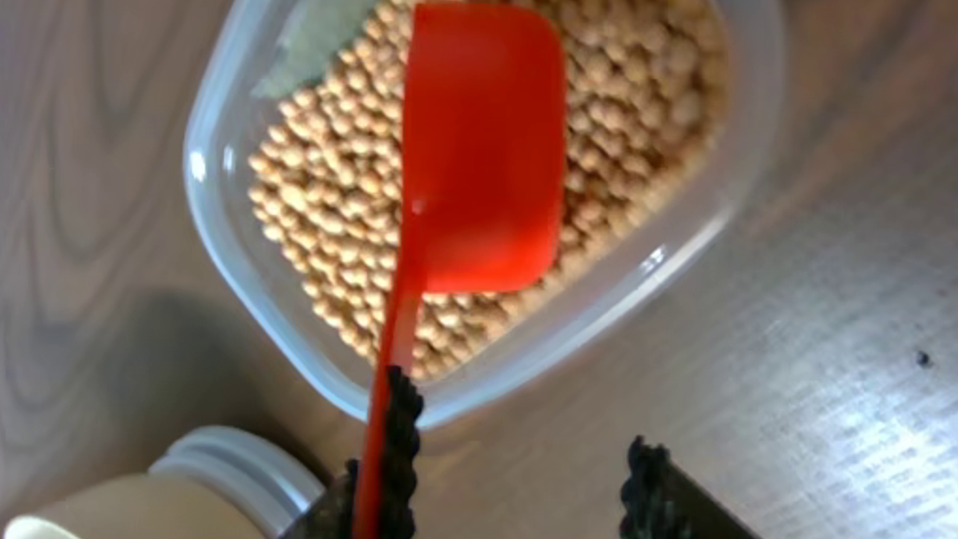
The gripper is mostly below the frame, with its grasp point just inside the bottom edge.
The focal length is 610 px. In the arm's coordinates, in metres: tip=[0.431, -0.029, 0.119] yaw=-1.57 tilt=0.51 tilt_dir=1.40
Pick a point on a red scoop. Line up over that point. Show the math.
Red scoop: pixel (488, 147)
Going straight down, the gripper lands at: (672, 285)
Gap right in the image: about -0.025 m
Gap up in the image: about 0.050 m
Image right, in the arm's axes = (cos(yaw), sin(yaw)) = (cos(-1.57), sin(-1.57)) = (0.001, -1.000)
Image up, in the arm's axes = (-sin(yaw), cos(yaw)) = (1.000, 0.001)
Move = gap right * image right + gap up * image up = -0.025 * (0.001, -1.000) + 0.050 * (1.000, 0.001) = (0.050, 0.025) m
Target = tip + move = (0.431, -0.029) + (0.050, 0.025) = (0.481, -0.004) m
Distance to move = sqrt(0.050^2 + 0.025^2) = 0.056 m
Lined up already (within 0.02 m)? 0.056 >= 0.02, so no
